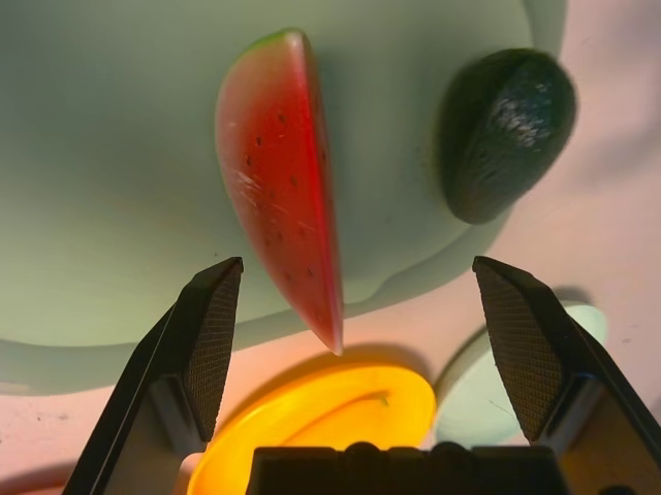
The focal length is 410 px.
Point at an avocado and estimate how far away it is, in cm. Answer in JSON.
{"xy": [508, 108], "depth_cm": 17.3}
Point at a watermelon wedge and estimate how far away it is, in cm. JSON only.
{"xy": [272, 143], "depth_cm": 14.3}
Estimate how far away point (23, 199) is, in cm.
16.4
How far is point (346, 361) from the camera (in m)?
0.292
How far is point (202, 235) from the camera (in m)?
0.201
